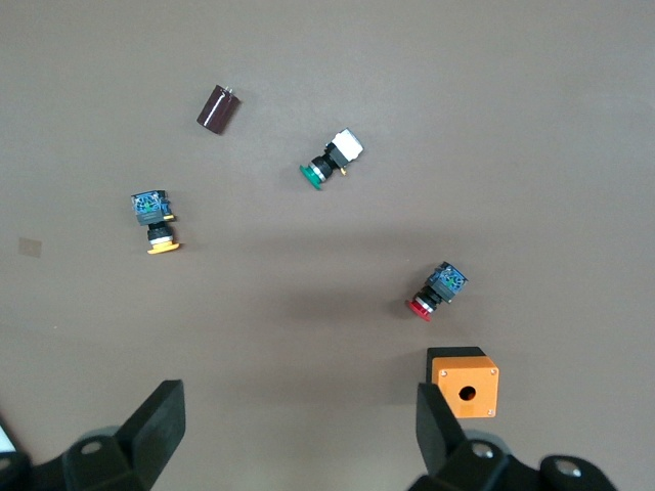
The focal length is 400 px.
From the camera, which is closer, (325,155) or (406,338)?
(325,155)

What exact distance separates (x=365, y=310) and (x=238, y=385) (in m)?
0.21

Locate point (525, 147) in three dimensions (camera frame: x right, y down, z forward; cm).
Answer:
(25.2, -12.8, 50.7)

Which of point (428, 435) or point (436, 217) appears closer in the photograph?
point (428, 435)

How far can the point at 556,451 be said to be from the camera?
596 mm

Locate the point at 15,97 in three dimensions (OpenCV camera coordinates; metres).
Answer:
(-0.395, -0.188, 0.494)

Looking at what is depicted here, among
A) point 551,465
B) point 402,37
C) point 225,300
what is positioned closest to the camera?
point 551,465

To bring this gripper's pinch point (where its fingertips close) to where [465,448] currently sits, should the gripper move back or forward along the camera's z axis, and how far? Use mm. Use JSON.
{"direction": "back", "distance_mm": 58}

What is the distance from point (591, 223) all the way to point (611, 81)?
7.08 inches

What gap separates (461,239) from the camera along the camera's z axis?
53.1 centimetres

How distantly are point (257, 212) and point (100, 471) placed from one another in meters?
0.44

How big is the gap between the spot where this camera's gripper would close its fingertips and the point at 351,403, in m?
0.45

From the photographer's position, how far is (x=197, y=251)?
0.53 meters

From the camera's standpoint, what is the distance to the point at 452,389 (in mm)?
514

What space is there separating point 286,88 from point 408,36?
16.3 cm

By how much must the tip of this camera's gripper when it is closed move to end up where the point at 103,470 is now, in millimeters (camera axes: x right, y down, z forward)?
(-46, -4, -66)

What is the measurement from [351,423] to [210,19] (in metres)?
0.58

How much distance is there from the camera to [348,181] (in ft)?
1.69

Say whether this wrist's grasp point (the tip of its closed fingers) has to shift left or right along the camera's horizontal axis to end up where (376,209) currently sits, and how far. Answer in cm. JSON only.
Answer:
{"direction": "right", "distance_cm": 7.1}

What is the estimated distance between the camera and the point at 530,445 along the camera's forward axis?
0.59 meters

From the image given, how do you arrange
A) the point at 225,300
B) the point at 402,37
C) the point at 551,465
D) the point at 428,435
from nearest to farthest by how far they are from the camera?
the point at 551,465 < the point at 428,435 < the point at 402,37 < the point at 225,300

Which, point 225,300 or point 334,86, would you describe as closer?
point 334,86

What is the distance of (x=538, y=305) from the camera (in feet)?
1.80

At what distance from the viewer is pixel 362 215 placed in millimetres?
524

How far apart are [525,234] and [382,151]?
22.4cm

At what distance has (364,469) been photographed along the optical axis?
0.60 meters

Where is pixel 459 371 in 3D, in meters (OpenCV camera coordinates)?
(0.166, 0.161, 0.509)
